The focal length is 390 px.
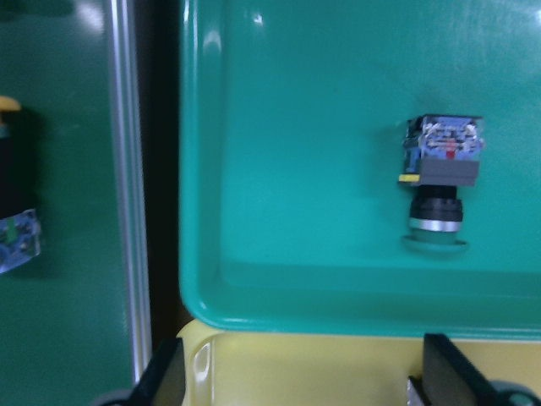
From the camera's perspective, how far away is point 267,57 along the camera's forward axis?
9.20 inches

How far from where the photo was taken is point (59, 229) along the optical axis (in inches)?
7.44

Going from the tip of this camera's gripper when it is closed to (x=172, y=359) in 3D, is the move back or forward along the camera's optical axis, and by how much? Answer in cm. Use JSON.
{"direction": "back", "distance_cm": 3.1}

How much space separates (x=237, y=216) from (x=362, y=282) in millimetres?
93

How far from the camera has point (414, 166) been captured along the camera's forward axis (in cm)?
22.7

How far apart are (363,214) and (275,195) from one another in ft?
0.188

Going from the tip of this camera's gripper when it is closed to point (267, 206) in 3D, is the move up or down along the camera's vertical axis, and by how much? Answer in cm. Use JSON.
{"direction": "up", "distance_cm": 5.6}

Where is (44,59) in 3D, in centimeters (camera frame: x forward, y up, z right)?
(17.4, 6.3, -10.3)

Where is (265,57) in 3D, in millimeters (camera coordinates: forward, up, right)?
(234, 85, -6)

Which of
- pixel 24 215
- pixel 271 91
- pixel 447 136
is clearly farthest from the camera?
pixel 271 91

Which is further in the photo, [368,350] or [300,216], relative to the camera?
[368,350]

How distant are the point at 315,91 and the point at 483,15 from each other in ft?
0.353

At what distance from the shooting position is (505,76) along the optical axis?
0.236m

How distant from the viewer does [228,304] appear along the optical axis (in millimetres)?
243

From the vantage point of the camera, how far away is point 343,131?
0.794ft

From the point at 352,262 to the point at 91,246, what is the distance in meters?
0.156

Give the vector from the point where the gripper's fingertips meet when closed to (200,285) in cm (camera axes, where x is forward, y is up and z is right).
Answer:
(7.6, 0.9, -5.6)

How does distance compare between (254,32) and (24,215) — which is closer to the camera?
(24,215)

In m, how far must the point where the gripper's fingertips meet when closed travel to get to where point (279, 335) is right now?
0.116

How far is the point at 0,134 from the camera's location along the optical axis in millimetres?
178

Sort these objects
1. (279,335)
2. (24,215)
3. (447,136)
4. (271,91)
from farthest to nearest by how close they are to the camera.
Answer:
1. (279,335)
2. (271,91)
3. (447,136)
4. (24,215)

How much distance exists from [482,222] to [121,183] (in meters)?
0.219

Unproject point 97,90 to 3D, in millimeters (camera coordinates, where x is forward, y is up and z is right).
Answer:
(176, 50, -80)

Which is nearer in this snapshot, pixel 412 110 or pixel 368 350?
pixel 412 110

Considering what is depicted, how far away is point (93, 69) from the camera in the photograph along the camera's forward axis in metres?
0.175

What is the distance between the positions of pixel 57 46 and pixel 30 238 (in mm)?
91

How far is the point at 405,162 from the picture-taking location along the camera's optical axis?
24.0 cm
